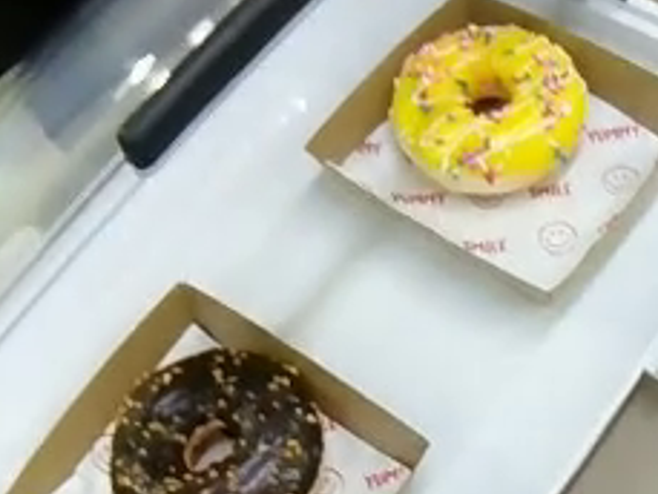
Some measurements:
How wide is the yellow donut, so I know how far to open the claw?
About 9.1 centimetres

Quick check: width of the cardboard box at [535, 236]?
About 14.4 centimetres

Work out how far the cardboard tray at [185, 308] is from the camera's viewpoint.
About 46.2 centimetres

